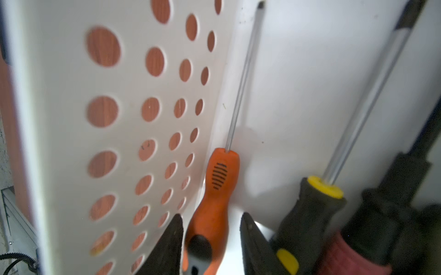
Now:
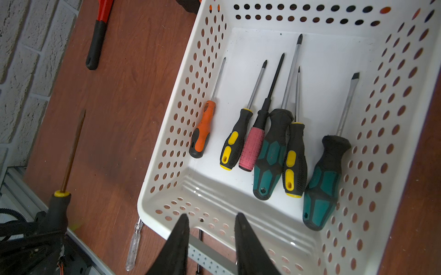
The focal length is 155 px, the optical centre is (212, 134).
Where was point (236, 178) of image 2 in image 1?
out of view
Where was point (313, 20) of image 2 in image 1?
out of view
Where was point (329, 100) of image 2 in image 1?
out of view
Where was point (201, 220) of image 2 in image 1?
out of view
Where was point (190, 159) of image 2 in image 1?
hidden
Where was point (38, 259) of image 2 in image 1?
out of view
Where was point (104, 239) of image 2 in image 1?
out of view
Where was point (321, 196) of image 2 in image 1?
out of view
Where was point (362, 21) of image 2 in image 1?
out of view
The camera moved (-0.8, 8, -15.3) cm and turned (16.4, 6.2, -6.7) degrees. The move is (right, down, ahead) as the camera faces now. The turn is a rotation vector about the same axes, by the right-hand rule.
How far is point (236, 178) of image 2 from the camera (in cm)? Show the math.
Match in image 1: out of view, so can't triangulate
Depth by eye ≈ 22.4 cm
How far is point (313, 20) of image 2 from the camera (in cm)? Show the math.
Match in image 1: out of view, so can't triangulate
Depth by eye ≈ 19.6 cm
